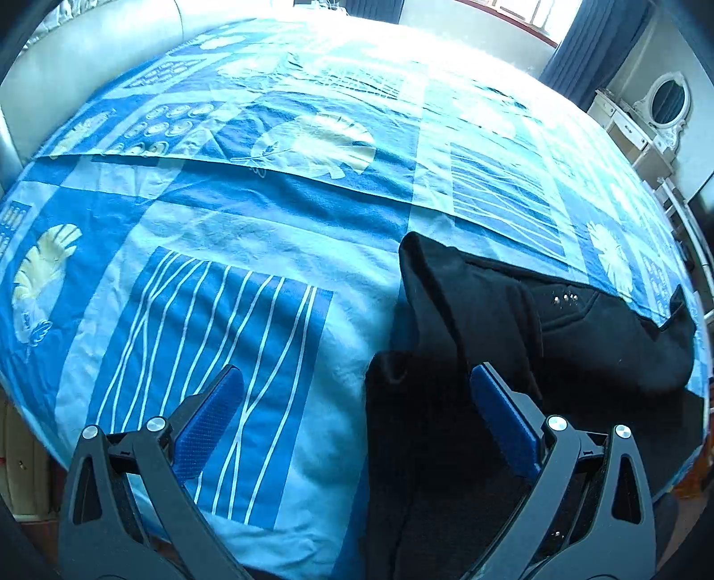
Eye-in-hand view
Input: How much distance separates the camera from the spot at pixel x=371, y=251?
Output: Approx. 19.2 cm
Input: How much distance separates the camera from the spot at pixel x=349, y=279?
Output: Approx. 17.8 cm
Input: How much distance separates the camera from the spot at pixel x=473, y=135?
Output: Approx. 31.3 cm
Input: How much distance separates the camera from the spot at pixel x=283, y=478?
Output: Approx. 11.8 cm
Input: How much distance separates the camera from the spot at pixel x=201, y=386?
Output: Approx. 13.2 cm
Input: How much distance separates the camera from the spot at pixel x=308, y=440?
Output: Approx. 13.1 cm
